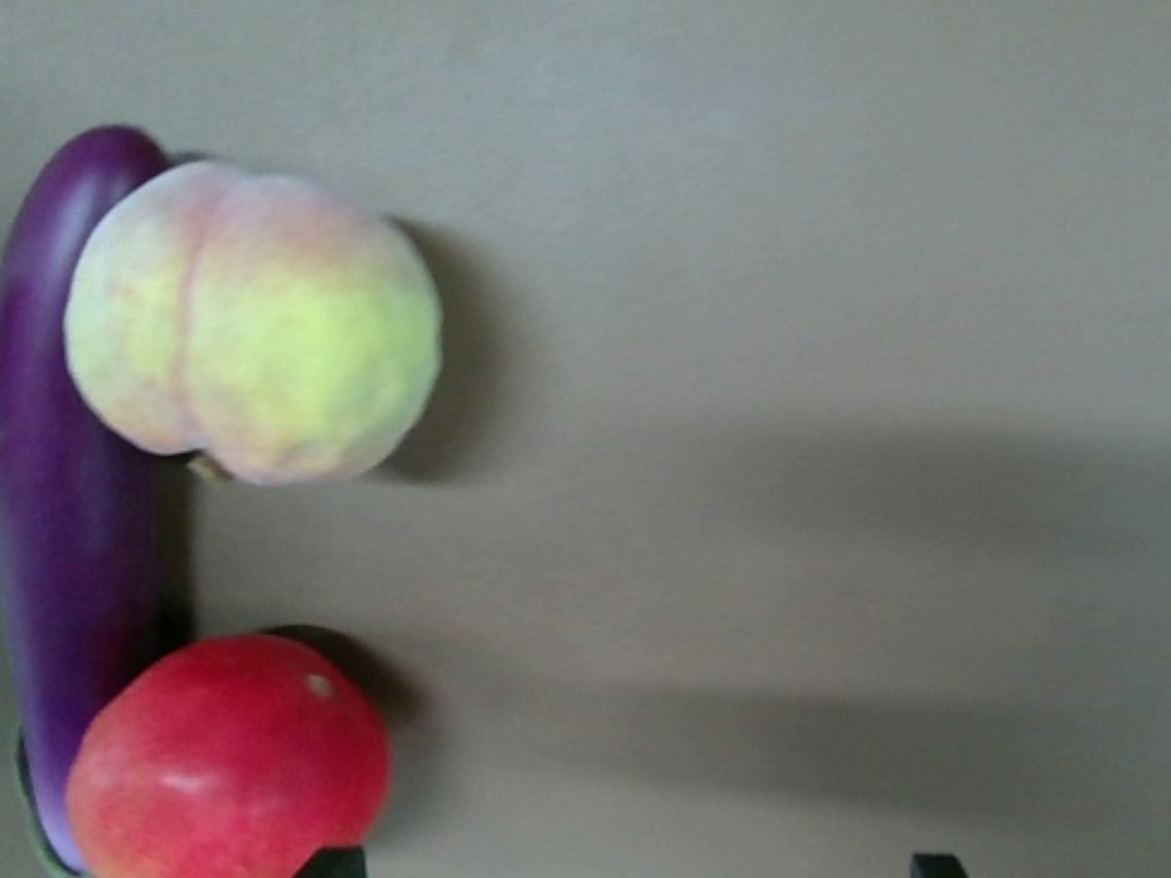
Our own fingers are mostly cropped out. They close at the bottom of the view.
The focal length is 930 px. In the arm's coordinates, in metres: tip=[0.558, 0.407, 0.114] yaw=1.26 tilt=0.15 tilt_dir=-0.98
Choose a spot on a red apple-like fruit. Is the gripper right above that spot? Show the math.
Red apple-like fruit: at (237, 762)
Going straight down, the gripper lands at: (703, 646)
Gap right in the picture: about -0.116 m
Gap up in the picture: about -0.013 m
Picture right, in the arm's axes = (cos(yaw), sin(yaw)) = (cos(1.26), sin(1.26)) = (0.306, 0.952)
Picture up, in the arm's axes = (-sin(yaw), cos(yaw)) = (-0.952, 0.306)
Move = gap right * picture right + gap up * picture up = -0.116 * (0.306, 0.952) + (-0.013) * (-0.952, 0.306) = (-0.023, -0.114) m
Target = tip + move = (0.558, 0.407) + (-0.023, -0.114) = (0.535, 0.293) m
Distance to move = sqrt((-0.023)^2 + (-0.114)^2) = 0.116 m
Lined up (within 0.02 m)? 0.116 >= 0.02, so no
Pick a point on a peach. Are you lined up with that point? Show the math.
Peach: at (253, 320)
Going straight down, the gripper lands at: (703, 646)
Gap right in the picture: about -0.087 m
Gap up in the picture: about 0.097 m
Picture right, in the arm's axes = (cos(yaw), sin(yaw)) = (cos(1.26), sin(1.26)) = (0.306, 0.952)
Picture up, in the arm's axes = (-sin(yaw), cos(yaw)) = (-0.952, 0.306)
Move = gap right * picture right + gap up * picture up = -0.087 * (0.306, 0.952) + 0.097 * (-0.952, 0.306) = (-0.119, -0.053) m
Target = tip + move = (0.558, 0.407) + (-0.119, -0.053) = (0.439, 0.354) m
Distance to move = sqrt((-0.119)^2 + (-0.053)^2) = 0.130 m
Lined up (within 0.02 m)? 0.130 >= 0.02, so no
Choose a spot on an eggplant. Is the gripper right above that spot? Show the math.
Eggplant: at (72, 492)
Going straight down, the gripper lands at: (703, 646)
Gap right in the picture: about -0.166 m
Gap up in the picture: about 0.053 m
Picture right, in the arm's axes = (cos(yaw), sin(yaw)) = (cos(1.26), sin(1.26)) = (0.306, 0.952)
Picture up, in the arm's axes = (-sin(yaw), cos(yaw)) = (-0.952, 0.306)
Move = gap right * picture right + gap up * picture up = -0.166 * (0.306, 0.952) + 0.053 * (-0.952, 0.306) = (-0.101, -0.142) m
Target = tip + move = (0.558, 0.407) + (-0.101, -0.142) = (0.457, 0.265) m
Distance to move = sqrt((-0.101)^2 + (-0.142)^2) = 0.174 m
Lined up (within 0.02 m)? 0.174 >= 0.02, so no
